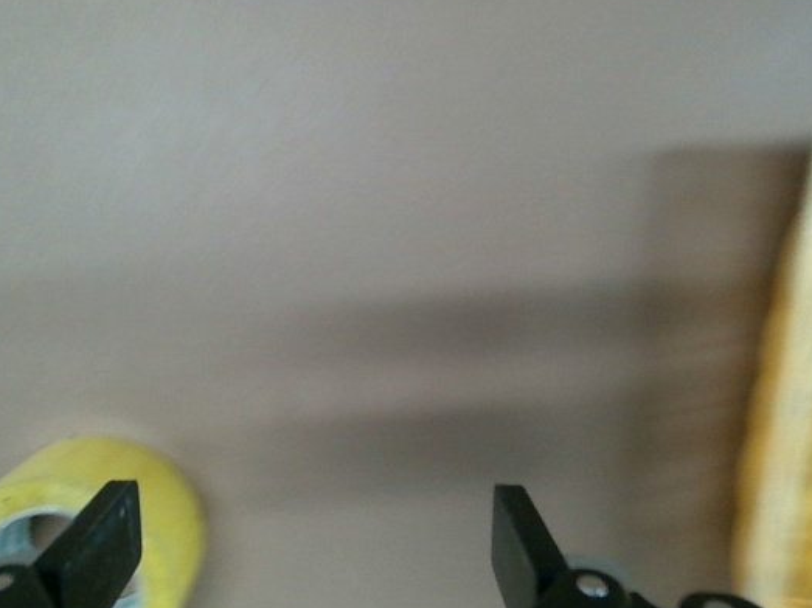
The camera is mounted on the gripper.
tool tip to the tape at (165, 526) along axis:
4.2 inches
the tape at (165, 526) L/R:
Left
